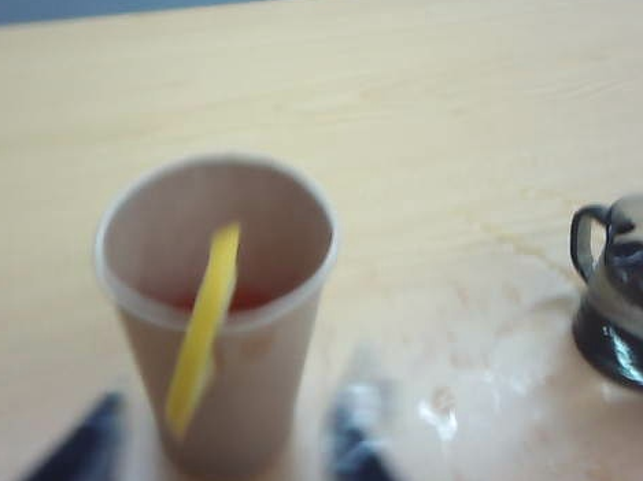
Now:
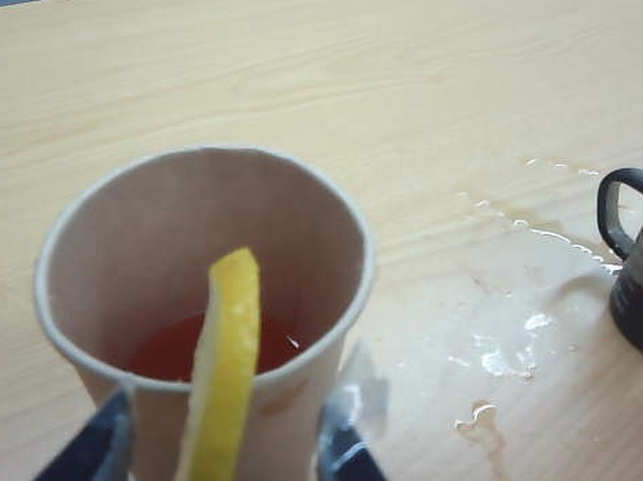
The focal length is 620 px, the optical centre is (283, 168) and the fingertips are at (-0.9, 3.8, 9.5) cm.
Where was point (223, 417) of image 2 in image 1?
[200, 336]
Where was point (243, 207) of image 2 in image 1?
[252, 206]
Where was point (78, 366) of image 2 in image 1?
[116, 307]
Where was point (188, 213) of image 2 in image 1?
[211, 206]
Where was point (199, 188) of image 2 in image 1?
[221, 188]
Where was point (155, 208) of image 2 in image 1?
[186, 201]
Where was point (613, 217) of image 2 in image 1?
[584, 247]
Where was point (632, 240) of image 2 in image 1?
[593, 267]
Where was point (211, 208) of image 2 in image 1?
[229, 205]
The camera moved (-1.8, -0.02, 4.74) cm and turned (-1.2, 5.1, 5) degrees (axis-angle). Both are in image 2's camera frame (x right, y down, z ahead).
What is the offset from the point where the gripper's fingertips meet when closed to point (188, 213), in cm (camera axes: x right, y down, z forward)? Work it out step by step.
Same point in image 1: (211, 206)
Lens distortion: small
Without the rotation = (211, 206) rotated by (1.2, -5.1, -5) degrees = (158, 202)
Shift in x = 158 - 188 = -30 px
Pixels from centre = 158 - 283 = -125 px
Depth = (focal length * move right - pixels from centre * move ahead) / shift = (620 * (-1.8) - (-125) * 4.74) / (-30) = (-1116 - (-592.5)) / (-30) = -523.5 / (-30) = 17.4 cm
Right of the camera = (x - centre x) * depth / focal length = (188 - 283) * 17.4 / 620 = -2.7 cm
Down from the camera = (y - centre y) * depth / focal length = (213 - 168) * 17.4 / 620 = 1.3 cm
Offset = (right, down, depth) - fingertips = (-2.7, 1.3, 17.4) - (-0.9, 3.8, 9.5) = (-1.8, -2.5, 7.9) cm
Between the fingers? no
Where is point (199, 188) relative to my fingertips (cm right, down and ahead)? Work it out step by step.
Same point in image 1: (221, 188)
Lens distortion: small
Without the rotation = (221, 188) rotated by (1.2, -5.1, -5) degrees = (166, 183)
Shift in x = 166 - 199 = -33 px
Pixels from centre = 166 - 283 = -117 px
Depth = (focal length * move right - pixels from centre * move ahead) / shift = (620 * (-1.8) - (-117) * 4.74) / (-33) = (-1116 - (-554.58)) / (-33) = -561.42 / (-33) = 17.0 cm
Right of the camera = (x - centre x) * depth / focal length = (199 - 283) * 17.0 / 620 = -2.3 cm
Down from the camera = (y - centre y) * depth / focal length = (188 - 168) * 17.0 / 620 = 0.5 cm
Offset = (right, down, depth) - fingertips = (-2.3, 0.5, 17.0) - (-0.9, 3.8, 9.5) = (-1.4, -3.3, 7.5) cm
Between the fingers? no
